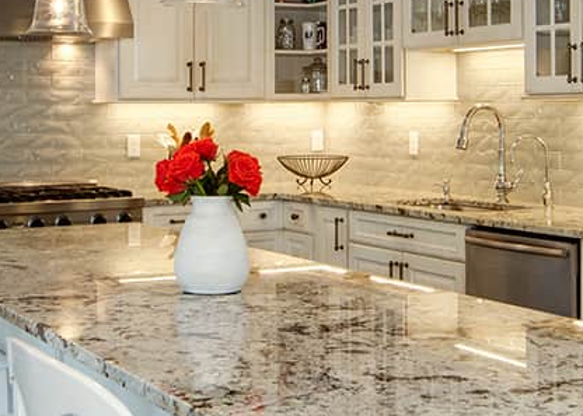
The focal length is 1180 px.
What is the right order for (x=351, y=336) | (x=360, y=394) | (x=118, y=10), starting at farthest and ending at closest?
1. (x=118, y=10)
2. (x=351, y=336)
3. (x=360, y=394)

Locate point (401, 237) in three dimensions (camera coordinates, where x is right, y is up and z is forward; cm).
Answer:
(50, -13, 531)

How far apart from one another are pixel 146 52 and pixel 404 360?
4422 mm

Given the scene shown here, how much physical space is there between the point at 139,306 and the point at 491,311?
77cm

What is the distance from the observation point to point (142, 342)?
86.9 inches

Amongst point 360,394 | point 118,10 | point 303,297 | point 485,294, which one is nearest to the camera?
point 360,394

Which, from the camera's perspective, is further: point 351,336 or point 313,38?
point 313,38

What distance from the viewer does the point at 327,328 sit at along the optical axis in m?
2.33

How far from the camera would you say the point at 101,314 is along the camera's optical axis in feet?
8.25

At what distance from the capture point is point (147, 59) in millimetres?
6196

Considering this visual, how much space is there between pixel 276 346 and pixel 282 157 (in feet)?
14.5

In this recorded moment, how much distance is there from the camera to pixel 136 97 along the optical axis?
620cm

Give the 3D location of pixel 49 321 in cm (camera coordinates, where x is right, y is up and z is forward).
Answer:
(-48, -23, 243)

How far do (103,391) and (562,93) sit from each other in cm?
345

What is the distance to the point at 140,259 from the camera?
341cm

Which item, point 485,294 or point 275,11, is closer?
point 485,294

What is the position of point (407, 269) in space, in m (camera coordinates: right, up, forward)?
(0.52, -0.28, 5.30)

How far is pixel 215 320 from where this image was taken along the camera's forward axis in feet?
8.01

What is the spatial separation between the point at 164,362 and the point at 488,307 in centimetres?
82

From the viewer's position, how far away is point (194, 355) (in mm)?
2080

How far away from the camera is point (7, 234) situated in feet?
13.3

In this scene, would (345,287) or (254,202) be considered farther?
(254,202)

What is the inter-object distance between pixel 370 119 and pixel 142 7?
1.41 m
